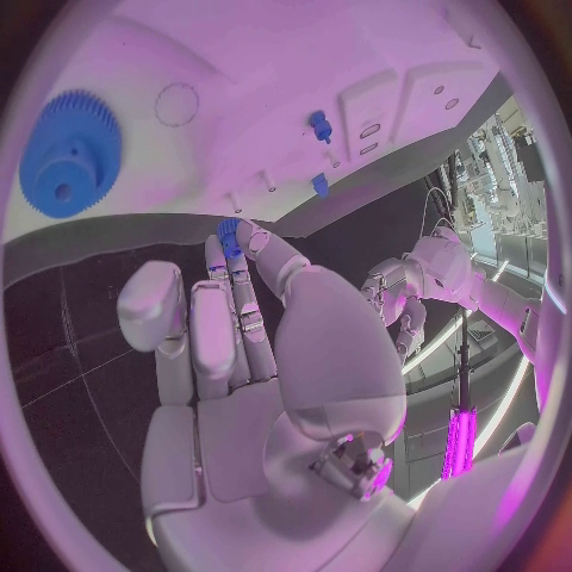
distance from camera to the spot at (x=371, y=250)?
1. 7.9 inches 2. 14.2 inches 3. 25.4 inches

3

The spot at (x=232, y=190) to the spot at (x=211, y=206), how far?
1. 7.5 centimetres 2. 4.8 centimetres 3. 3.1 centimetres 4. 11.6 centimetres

3

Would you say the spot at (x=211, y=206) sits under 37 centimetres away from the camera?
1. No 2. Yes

2

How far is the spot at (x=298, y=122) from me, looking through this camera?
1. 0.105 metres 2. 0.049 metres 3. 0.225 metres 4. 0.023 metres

1

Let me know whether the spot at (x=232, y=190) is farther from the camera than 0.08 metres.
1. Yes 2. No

1

